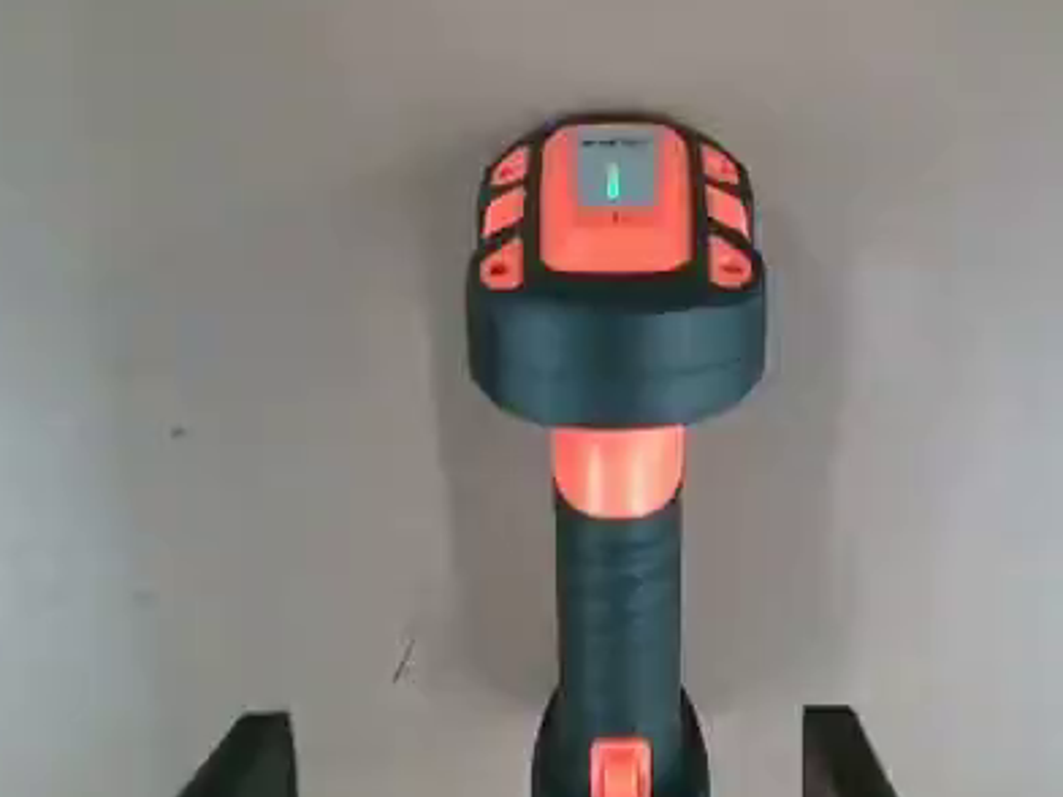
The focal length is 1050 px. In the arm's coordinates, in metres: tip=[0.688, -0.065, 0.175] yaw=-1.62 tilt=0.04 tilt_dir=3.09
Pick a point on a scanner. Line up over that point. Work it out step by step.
Scanner: pixel (614, 492)
Going straight down, the gripper lands at: (577, 537)
Offset right in the picture ≈ 0.008 m
Offset up in the picture ≈ 0.011 m
Picture right, in the arm's axes = (cos(yaw), sin(yaw)) = (cos(-1.62), sin(-1.62)) = (-0.049, -0.999)
Picture up, in the arm's axes = (-sin(yaw), cos(yaw)) = (0.999, -0.049)
Move = offset right × picture right + offset up × picture up = 0.008 × (-0.049, -0.999) + 0.011 × (0.999, -0.049) = (0.011, -0.009) m
Target = tip + move = (0.688, -0.065) + (0.011, -0.009) = (0.699, -0.074) m
Distance to move = √(0.011² + (-0.009)²) = 0.014 m
Already lined up (within 0.02 m)? 0.014 < 0.02, so yes
